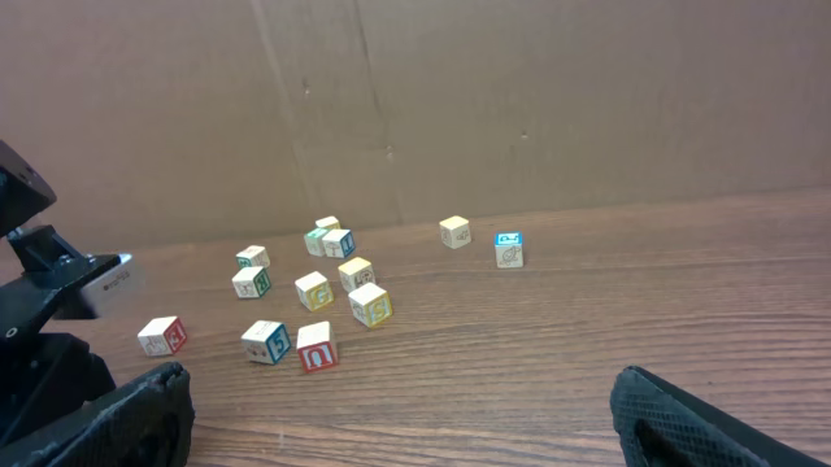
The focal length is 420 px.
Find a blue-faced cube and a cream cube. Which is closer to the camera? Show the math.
Blue-faced cube: at (509, 239), depth ~ 48.3 cm
Cream cube: at (370, 304), depth ~ 42.3 cm
Compare the depths: 42.3 < 48.3
Answer: cream cube
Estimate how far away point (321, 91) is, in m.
0.594
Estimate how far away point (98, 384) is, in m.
0.238
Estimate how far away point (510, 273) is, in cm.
47.6
